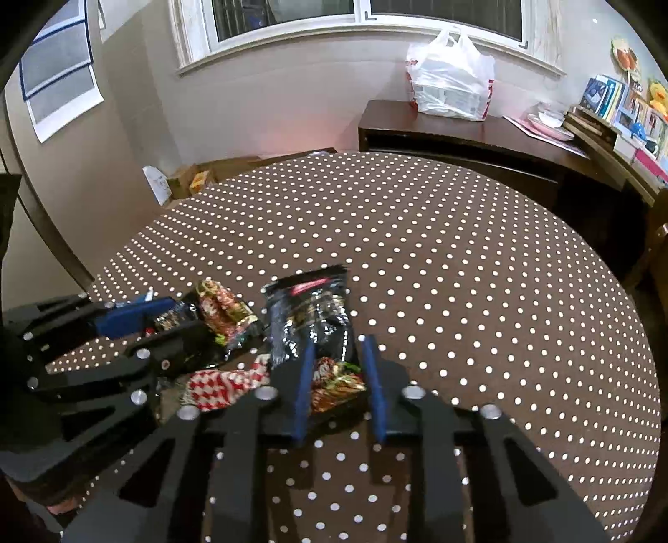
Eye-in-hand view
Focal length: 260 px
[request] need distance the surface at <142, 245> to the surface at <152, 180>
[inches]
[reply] 42.1in
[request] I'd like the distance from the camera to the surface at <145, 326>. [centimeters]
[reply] 12.6cm
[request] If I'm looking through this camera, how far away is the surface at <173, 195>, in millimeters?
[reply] 1036mm
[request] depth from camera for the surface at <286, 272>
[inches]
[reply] 6.7in
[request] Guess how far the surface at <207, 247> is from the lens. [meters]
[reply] 0.195m
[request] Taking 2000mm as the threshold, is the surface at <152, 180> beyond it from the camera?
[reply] no
